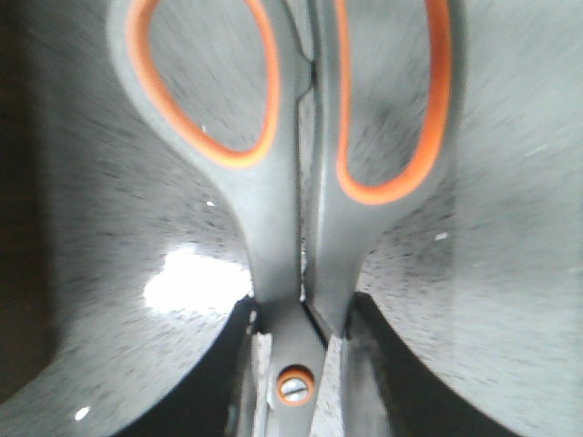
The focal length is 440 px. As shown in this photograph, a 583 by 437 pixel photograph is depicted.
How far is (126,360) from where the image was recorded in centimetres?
22.5

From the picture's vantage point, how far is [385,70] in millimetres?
218

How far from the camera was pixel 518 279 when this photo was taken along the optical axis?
0.226m

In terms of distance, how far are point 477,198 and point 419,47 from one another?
0.080m

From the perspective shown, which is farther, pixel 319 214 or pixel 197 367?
pixel 319 214

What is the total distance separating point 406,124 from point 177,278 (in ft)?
0.450

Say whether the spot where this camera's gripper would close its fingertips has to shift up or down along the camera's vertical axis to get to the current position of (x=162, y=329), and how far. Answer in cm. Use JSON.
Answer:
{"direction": "down", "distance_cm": 2.8}

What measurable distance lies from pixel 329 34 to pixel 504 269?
0.176 meters

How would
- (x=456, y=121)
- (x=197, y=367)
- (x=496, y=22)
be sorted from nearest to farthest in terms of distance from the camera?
1. (x=197, y=367)
2. (x=456, y=121)
3. (x=496, y=22)

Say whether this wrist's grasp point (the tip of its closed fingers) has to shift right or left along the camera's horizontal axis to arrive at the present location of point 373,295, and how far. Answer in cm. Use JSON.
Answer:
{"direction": "right", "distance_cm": 3.9}

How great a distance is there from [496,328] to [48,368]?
225 millimetres

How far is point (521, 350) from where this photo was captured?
0.748 feet

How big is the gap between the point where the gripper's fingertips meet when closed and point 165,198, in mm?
127

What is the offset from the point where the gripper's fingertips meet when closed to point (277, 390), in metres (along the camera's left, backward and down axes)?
(0.005, -0.001, 0.016)

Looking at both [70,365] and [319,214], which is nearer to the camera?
[319,214]

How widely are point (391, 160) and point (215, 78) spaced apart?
0.311 ft

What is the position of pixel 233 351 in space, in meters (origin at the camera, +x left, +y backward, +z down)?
(0.012, -0.086, 0.027)

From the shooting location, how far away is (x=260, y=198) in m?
0.102

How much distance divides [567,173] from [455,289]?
80mm

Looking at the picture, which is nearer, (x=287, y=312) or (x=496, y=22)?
(x=287, y=312)

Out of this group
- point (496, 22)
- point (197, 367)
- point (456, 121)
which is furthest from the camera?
point (496, 22)

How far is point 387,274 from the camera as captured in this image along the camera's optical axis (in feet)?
0.738

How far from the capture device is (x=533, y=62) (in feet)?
0.721

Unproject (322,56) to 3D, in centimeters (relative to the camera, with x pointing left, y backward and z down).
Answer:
(-0.6, -9.7, -3.3)

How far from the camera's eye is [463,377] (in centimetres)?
22.9

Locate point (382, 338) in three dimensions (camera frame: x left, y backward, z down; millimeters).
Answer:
(-17, -87, 25)

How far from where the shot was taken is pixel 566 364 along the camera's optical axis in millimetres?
229
